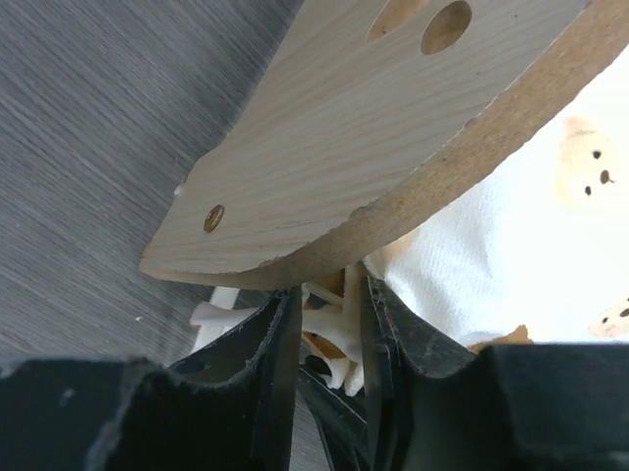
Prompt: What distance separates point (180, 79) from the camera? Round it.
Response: Approx. 0.26 meters.

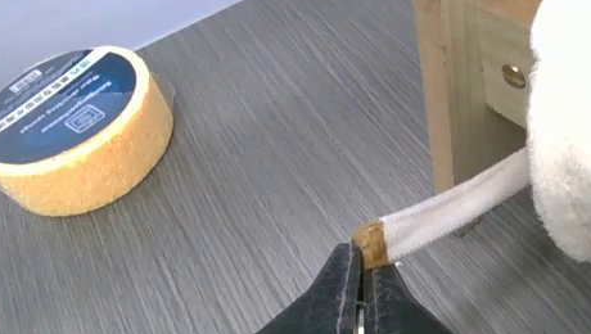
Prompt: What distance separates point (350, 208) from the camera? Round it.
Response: Approx. 0.28 meters.

